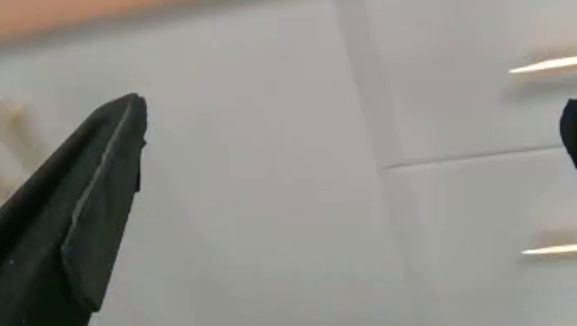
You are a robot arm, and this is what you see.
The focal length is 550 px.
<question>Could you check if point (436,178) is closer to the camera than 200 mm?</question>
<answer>No.</answer>
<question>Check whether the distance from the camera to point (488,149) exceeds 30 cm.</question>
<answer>Yes.</answer>
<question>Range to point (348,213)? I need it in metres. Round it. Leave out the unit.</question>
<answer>0.61</answer>
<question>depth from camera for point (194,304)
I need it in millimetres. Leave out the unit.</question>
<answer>768</answer>
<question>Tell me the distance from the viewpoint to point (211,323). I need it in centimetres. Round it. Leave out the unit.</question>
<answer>80</answer>
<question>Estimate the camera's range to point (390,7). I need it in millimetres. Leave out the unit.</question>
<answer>445</answer>
